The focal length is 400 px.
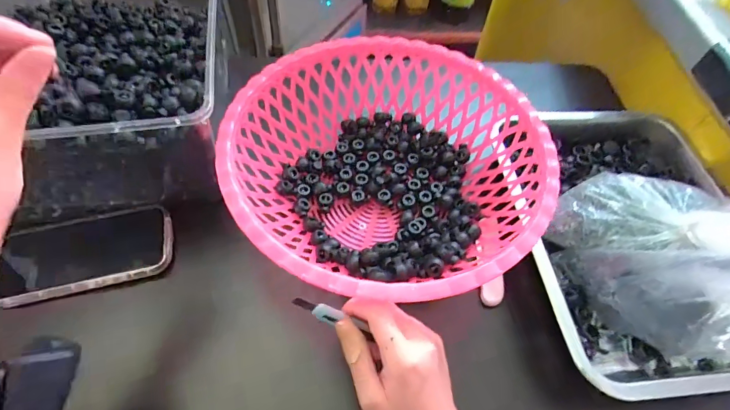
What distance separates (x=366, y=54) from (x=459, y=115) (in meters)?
0.13

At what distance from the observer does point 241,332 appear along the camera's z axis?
444mm

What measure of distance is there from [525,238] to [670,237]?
0.16m

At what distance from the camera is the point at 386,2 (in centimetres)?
190.0

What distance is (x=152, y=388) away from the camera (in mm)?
391

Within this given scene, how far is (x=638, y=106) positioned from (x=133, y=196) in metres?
0.70

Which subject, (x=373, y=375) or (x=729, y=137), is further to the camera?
(x=729, y=137)

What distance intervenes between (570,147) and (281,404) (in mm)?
453

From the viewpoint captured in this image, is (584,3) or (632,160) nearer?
(632,160)

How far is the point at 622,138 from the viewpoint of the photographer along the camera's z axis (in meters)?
0.51

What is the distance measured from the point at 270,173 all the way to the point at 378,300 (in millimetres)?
198

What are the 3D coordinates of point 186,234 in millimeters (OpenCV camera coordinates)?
(-198, 32, 441)

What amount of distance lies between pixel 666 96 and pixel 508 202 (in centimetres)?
31.5

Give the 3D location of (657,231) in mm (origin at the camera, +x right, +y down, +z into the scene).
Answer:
(276, 25, 375)

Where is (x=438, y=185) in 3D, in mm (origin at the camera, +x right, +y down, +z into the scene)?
(82, -22, 440)

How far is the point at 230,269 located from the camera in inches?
17.90

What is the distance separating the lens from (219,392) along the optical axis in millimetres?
417

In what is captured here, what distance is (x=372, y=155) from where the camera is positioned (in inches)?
18.09

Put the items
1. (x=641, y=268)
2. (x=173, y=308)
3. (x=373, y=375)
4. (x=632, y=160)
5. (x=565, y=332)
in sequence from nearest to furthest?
(x=373, y=375) < (x=565, y=332) < (x=641, y=268) < (x=173, y=308) < (x=632, y=160)

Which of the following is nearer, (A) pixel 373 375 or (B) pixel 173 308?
(A) pixel 373 375

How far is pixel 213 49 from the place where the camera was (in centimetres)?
36.2

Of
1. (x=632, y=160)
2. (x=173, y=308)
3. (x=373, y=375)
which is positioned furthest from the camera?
(x=632, y=160)

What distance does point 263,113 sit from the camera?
1.369 ft
